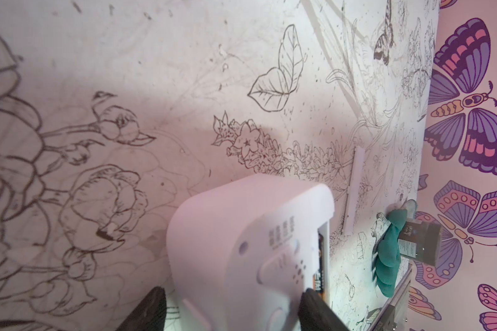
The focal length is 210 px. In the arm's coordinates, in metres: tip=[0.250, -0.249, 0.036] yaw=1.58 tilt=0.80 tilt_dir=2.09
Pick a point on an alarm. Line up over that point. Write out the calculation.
Alarm: pixel (236, 231)
Where the gripper would land: (233, 300)
Offset right in the image ≈ -0.016 m
Offset up in the image ≈ 0.038 m
Image right, in the arm's axes = (cos(yaw), sin(yaw)) = (cos(1.58), sin(1.58)) = (-0.009, 1.000)
Image up, in the arm's axes = (-sin(yaw), cos(yaw)) = (-1.000, -0.009)
Move = offset right × image right + offset up × image up = -0.016 × (-0.009, 1.000) + 0.038 × (-1.000, -0.009) = (-0.038, -0.016) m
Goal = tip + move = (0.250, -0.249) + (-0.038, -0.016) = (0.212, -0.265) m
Length of the move = √((-0.038)² + (-0.016)²) = 0.041 m
Lined up already (within 0.02 m)? 0.041 ≥ 0.02, so no
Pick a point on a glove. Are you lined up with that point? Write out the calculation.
Glove: pixel (387, 253)
Where the gripper would land: (233, 300)
Offset right in the image ≈ 0.329 m
Offset up in the image ≈ -0.082 m (as if seen from straight overhead; perspective puts the point's pixel above the landing spot)
Image right, in the arm's axes = (cos(yaw), sin(yaw)) = (cos(1.58), sin(1.58)) = (-0.009, 1.000)
Image up, in the arm's axes = (-sin(yaw), cos(yaw)) = (-1.000, -0.009)
Move = offset right × image right + offset up × image up = 0.329 × (-0.009, 1.000) + (-0.082) × (-1.000, -0.009) = (0.079, 0.330) m
Goal = tip + move = (0.250, -0.249) + (0.079, 0.330) = (0.329, 0.081) m
Length of the move = √(0.079² + 0.330²) = 0.339 m
Lined up (within 0.02 m)? 0.339 ≥ 0.02, so no
